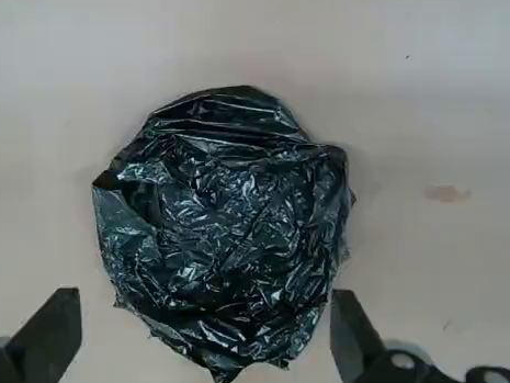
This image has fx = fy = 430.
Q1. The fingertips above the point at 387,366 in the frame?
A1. Yes.

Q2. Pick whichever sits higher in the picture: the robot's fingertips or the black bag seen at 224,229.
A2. The black bag seen at 224,229 is higher in the picture.

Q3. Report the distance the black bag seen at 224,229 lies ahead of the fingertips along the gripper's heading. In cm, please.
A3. 41.0 cm or so.

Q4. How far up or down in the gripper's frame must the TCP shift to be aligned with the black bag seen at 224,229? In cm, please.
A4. It's 9.8 cm down in the gripper's frame.

